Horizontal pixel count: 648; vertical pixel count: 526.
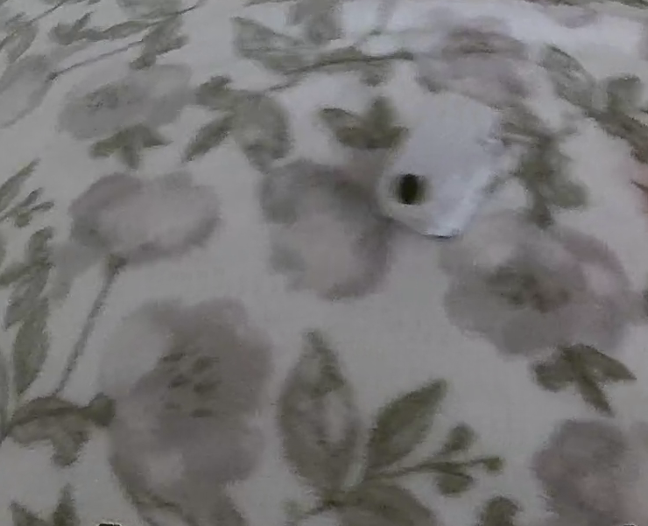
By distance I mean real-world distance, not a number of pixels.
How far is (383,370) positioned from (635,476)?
0.094 meters

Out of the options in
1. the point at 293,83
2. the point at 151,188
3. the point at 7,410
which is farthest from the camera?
the point at 293,83

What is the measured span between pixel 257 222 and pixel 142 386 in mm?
74

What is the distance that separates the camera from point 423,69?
0.776 ft

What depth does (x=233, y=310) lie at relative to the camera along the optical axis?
0.188m

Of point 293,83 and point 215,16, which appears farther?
point 215,16

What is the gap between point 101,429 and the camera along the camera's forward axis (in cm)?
17.2

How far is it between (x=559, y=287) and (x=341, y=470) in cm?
10.1

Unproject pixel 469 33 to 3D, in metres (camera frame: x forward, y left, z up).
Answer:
(0.246, -0.069, 0.118)

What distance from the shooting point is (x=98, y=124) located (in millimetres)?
243

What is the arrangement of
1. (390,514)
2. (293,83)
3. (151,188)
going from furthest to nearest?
(293,83)
(151,188)
(390,514)

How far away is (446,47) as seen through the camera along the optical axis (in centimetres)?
24.3

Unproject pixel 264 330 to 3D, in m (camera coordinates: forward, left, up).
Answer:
(0.183, 0.021, -0.023)

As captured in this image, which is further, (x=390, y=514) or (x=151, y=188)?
(x=151, y=188)

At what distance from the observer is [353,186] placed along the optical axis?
208 millimetres

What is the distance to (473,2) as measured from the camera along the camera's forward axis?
248mm

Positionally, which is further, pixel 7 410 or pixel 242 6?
pixel 242 6

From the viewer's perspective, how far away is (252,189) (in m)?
0.212

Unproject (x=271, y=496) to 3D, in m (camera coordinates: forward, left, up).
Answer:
(0.157, 0.017, -0.072)

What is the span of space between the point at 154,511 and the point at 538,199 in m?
0.181

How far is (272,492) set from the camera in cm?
15.7

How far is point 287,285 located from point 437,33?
152mm

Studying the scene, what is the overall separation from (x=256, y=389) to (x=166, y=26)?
0.708ft
